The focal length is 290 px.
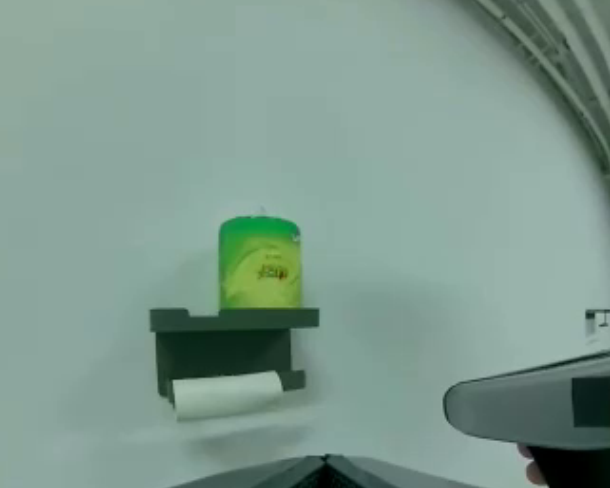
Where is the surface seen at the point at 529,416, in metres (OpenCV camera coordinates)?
(0.078, 0.056, 0.070)

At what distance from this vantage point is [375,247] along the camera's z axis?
1.507 feet

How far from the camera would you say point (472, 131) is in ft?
2.27

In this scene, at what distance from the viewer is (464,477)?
438mm

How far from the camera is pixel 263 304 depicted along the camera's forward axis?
0.27 metres

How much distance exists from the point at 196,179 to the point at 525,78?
154.4 centimetres

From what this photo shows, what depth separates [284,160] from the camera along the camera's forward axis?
1.391ft

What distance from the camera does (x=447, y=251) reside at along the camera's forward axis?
1.763 feet

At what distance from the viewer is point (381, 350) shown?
420mm

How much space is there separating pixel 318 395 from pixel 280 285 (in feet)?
0.62

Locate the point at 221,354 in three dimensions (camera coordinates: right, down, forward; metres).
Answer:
(-0.103, 0.130, 0.321)

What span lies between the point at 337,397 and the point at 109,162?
436 millimetres

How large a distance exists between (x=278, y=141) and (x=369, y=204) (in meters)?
0.17

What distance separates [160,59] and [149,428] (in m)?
0.49

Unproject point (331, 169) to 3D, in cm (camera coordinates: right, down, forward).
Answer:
(4.1, -11.8, 45.7)

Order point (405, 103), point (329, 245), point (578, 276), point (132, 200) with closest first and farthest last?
point (132, 200)
point (329, 245)
point (405, 103)
point (578, 276)

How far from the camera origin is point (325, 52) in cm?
51.9

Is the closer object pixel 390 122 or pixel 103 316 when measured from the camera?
pixel 103 316

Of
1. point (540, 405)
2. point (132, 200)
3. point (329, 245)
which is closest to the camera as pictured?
point (540, 405)

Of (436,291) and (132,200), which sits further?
(436,291)

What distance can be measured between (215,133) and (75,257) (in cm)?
23.5

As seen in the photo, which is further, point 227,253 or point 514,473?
point 514,473

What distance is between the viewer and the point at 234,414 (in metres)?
0.23
